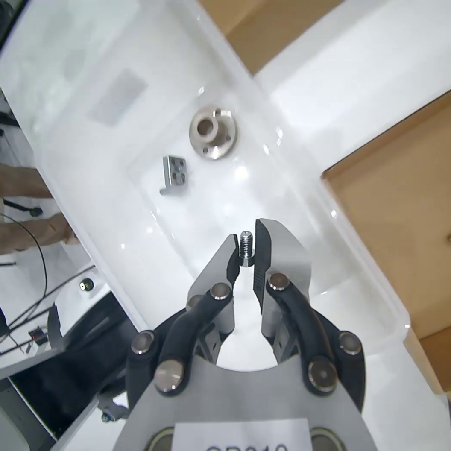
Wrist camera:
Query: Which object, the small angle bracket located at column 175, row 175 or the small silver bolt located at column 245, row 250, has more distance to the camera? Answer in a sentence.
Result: Of the pair the small angle bracket located at column 175, row 175 and the small silver bolt located at column 245, row 250, the one farther out is the small angle bracket.
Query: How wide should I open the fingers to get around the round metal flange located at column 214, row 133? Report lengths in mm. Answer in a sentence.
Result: To fit around the round metal flange located at column 214, row 133, the fingers should spread 56 millimetres.
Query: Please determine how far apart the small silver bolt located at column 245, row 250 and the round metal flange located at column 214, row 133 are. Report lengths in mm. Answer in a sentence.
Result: The vector from the small silver bolt located at column 245, row 250 to the round metal flange located at column 214, row 133 has a length of 167 millimetres.
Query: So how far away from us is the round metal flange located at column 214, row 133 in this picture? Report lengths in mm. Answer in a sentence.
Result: From where the picture was taken, the round metal flange located at column 214, row 133 is about 228 millimetres away.
